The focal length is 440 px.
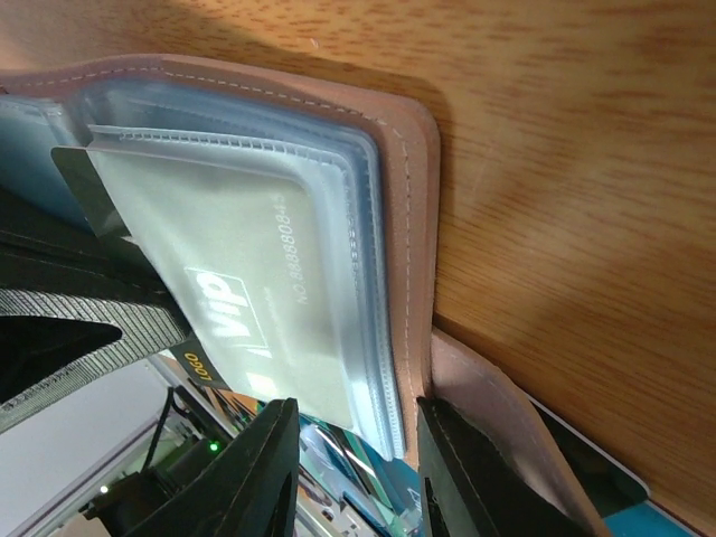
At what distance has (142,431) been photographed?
0.801m

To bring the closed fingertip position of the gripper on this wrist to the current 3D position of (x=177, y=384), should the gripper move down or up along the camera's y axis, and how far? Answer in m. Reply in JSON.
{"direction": "down", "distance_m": 0.116}

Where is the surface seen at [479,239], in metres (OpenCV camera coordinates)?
(0.017, -0.003, 0.060)

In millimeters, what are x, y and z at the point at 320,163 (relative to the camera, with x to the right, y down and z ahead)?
(-5, -14, 61)

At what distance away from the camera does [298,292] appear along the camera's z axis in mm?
86

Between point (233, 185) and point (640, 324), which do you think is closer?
point (640, 324)

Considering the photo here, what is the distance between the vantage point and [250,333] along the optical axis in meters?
0.106

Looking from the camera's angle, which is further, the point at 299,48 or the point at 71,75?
the point at 71,75

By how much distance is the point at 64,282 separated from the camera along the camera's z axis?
0.314 ft

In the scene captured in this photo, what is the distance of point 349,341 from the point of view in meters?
0.087

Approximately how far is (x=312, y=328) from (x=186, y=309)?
0.036 metres

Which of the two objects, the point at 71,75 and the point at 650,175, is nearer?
the point at 650,175

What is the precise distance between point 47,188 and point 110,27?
0.132 feet

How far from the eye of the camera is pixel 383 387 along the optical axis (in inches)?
3.64

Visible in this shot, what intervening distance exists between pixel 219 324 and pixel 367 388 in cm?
4.0

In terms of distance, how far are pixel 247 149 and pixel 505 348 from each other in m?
0.051

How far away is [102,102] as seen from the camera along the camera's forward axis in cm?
8.3

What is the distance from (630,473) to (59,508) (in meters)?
0.930

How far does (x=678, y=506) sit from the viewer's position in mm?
64

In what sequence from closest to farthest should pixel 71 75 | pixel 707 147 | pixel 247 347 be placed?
pixel 707 147, pixel 71 75, pixel 247 347

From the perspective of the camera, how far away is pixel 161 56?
79 millimetres

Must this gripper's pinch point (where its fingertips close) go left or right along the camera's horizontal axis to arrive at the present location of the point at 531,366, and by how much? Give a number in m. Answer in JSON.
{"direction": "right", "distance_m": 0.027}

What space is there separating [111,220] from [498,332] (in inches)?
3.20

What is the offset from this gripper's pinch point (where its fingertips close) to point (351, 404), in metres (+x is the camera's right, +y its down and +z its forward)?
(-0.001, -0.001, 0.010)

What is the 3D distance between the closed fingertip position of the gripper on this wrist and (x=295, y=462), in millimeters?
17

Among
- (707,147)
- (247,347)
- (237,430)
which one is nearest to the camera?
(707,147)

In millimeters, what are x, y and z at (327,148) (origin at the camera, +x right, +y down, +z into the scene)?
(-4, -16, 59)
